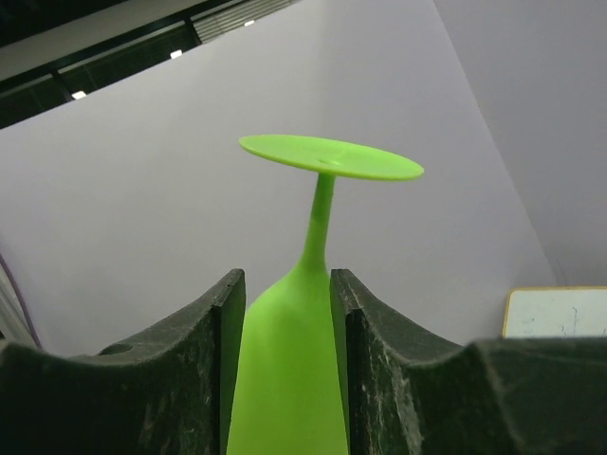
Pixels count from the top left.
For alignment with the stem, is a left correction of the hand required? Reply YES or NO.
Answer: NO
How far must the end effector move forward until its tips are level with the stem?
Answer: ~1.4 cm
